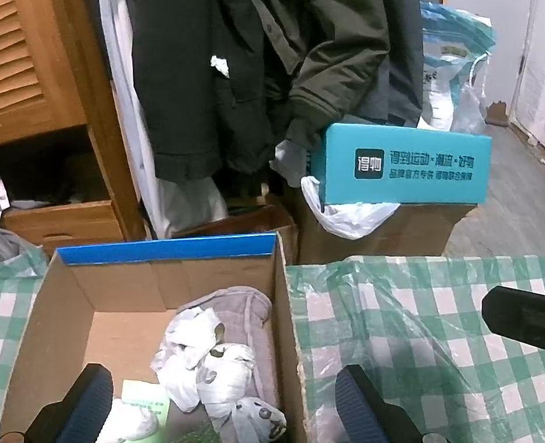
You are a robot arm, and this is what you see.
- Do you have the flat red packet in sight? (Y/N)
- N.
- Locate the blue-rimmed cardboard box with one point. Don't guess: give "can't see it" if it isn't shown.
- (x=160, y=250)
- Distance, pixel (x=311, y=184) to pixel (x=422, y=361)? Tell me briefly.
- About 353 mm apart.
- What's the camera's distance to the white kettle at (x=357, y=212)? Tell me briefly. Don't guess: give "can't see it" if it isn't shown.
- can't see it
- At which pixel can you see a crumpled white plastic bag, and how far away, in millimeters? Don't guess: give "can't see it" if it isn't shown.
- (x=219, y=370), 231 mm
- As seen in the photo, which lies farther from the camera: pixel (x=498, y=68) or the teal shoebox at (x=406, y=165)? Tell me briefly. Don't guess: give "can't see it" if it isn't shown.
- I'd go with pixel (x=498, y=68).
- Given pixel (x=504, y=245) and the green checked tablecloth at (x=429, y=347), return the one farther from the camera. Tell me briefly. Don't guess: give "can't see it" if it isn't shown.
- Probably pixel (x=504, y=245).
